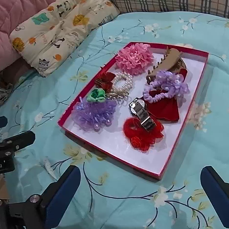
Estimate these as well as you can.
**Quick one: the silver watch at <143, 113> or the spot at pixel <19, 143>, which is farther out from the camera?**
The silver watch at <143, 113>

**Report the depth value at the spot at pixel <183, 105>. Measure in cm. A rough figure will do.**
24 cm

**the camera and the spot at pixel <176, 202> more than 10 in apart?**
No

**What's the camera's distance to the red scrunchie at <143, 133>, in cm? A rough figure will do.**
21 cm

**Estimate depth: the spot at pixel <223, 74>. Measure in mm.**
254 mm

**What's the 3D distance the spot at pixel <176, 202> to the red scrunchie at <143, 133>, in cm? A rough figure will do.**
11 cm

